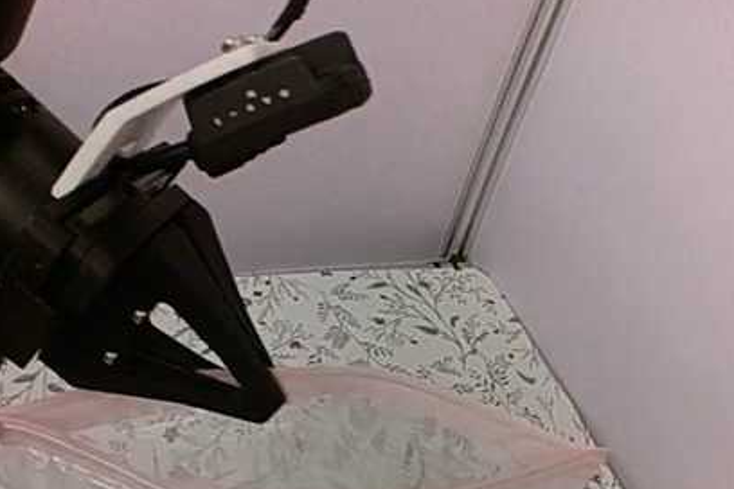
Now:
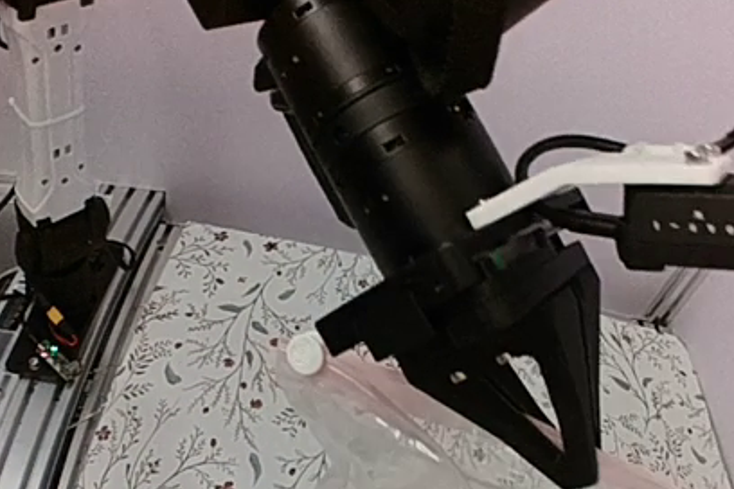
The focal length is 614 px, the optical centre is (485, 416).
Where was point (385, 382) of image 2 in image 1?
[90, 407]
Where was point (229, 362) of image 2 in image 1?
hidden
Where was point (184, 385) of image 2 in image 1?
out of view
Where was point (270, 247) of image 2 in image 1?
hidden
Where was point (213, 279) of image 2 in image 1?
hidden
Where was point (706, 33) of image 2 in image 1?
out of view
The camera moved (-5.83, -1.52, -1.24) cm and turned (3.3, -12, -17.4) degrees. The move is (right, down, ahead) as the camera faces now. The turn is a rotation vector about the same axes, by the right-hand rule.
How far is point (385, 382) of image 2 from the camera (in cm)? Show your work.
In image 1: (90, 407)
Lens distortion: too large to triangulate
Depth by eye ≈ 23.2 cm
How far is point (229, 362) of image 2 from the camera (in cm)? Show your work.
In image 1: hidden, so can't triangulate
Depth by eye ≈ 57.2 cm
